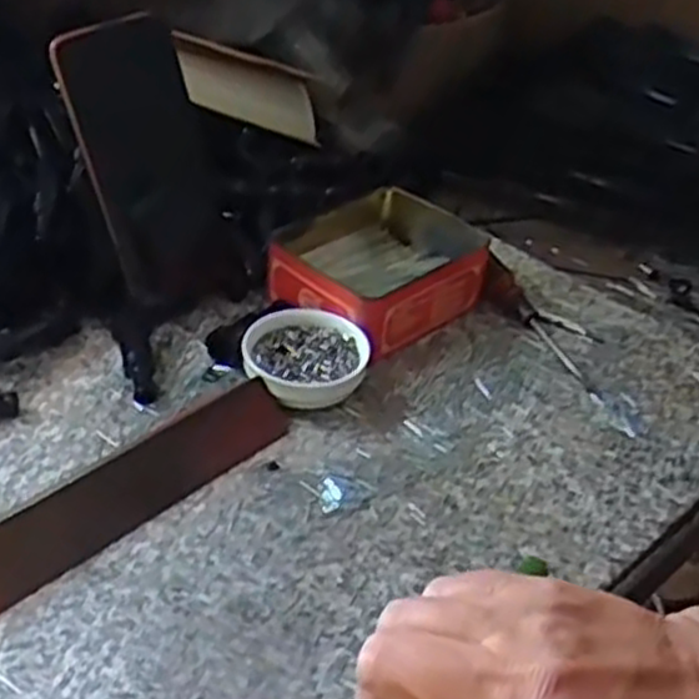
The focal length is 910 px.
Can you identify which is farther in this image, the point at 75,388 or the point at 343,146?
the point at 343,146

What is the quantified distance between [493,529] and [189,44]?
429mm

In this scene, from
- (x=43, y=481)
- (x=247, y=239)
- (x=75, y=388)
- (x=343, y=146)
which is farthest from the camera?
(x=343, y=146)

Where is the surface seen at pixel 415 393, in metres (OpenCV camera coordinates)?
(0.039, 0.027, 0.550)

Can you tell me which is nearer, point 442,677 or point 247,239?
point 442,677

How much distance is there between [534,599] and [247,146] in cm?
47.1

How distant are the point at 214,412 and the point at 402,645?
0.817 feet

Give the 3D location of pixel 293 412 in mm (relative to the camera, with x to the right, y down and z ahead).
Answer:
(-32, 36, 518)

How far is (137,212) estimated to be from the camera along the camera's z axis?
0.577 metres

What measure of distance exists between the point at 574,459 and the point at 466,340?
12.2 cm

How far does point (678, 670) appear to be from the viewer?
0.862 feet

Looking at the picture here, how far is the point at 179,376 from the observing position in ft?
1.789

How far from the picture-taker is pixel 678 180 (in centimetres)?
76.8

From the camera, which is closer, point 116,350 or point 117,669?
point 117,669

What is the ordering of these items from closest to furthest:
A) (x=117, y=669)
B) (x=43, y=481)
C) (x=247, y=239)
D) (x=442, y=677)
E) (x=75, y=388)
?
(x=442, y=677) < (x=117, y=669) < (x=43, y=481) < (x=75, y=388) < (x=247, y=239)

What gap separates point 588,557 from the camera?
0.458 metres

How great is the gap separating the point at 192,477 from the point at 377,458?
10.1 cm

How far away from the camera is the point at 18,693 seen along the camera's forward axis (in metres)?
0.369

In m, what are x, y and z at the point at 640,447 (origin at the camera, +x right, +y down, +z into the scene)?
(0.167, 0.056, 0.529)

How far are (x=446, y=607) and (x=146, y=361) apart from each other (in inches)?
12.01

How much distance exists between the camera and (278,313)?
1.810 ft

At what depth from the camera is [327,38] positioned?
0.865 metres

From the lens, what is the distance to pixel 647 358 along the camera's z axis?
1.971 ft
